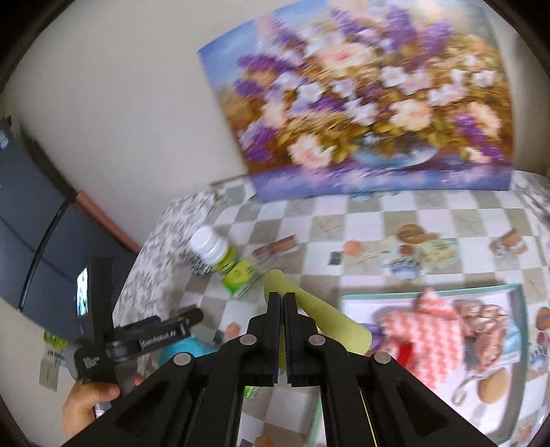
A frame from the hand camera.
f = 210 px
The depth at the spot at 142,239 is 1288 mm.
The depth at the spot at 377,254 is 304 mm.
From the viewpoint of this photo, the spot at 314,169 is 391 mm away.
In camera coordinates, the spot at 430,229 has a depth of 282 mm.
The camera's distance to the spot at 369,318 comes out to 254 mm.
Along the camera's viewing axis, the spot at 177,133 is 514 mm out.
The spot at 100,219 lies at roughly 1133 mm from the camera.
